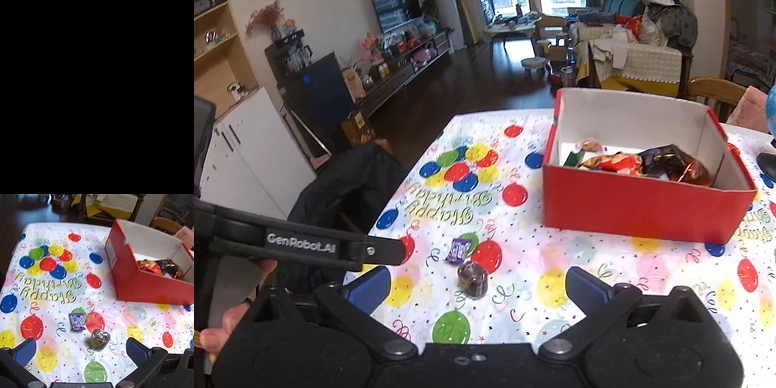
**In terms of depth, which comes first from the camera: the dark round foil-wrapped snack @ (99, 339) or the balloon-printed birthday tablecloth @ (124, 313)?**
the dark round foil-wrapped snack

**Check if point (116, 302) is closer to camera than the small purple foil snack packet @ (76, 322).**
no

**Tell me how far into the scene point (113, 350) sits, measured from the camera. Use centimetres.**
approximately 28.6 cm

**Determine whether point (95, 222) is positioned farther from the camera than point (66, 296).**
yes

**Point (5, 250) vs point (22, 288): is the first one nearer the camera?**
no

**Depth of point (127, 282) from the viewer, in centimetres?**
approximately 32.3 cm

